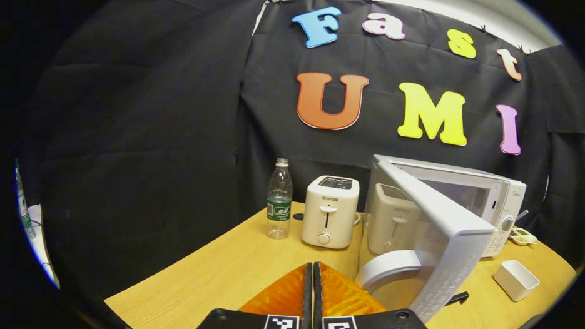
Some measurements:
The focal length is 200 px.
Input: Work out which of the white toaster at column 331, row 211 and pixel column 168, row 161 is closer to the camera.
Output: the white toaster at column 331, row 211
Input: depth of pixel column 213, row 70
Output: 67.8 cm
Input: Is pixel column 401, row 65 set back farther from the camera than pixel column 439, row 269?
Output: yes
